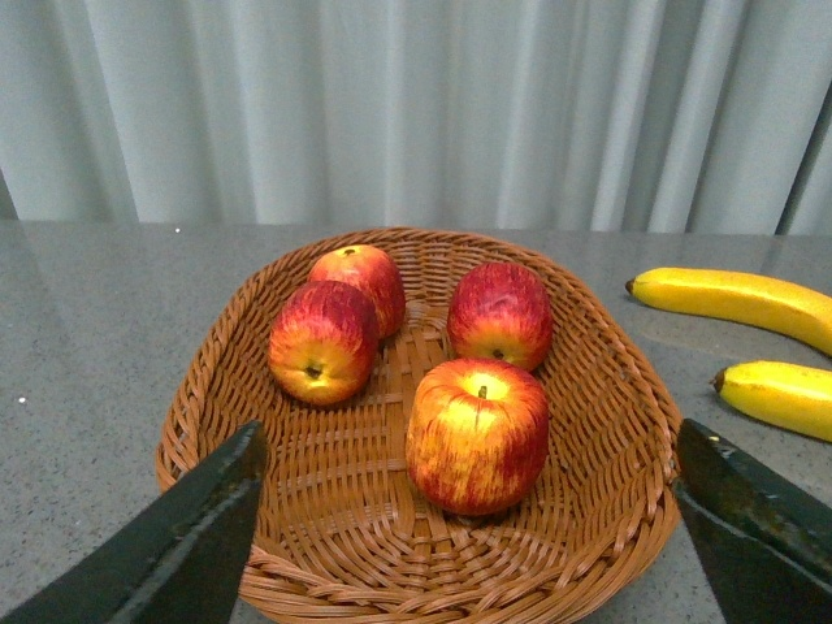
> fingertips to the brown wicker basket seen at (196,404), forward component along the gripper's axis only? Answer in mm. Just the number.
111
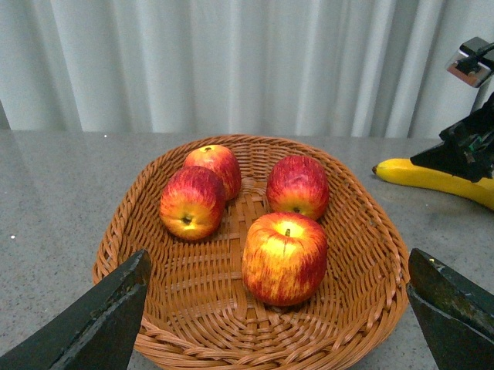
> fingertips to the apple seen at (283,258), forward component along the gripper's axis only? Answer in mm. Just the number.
89
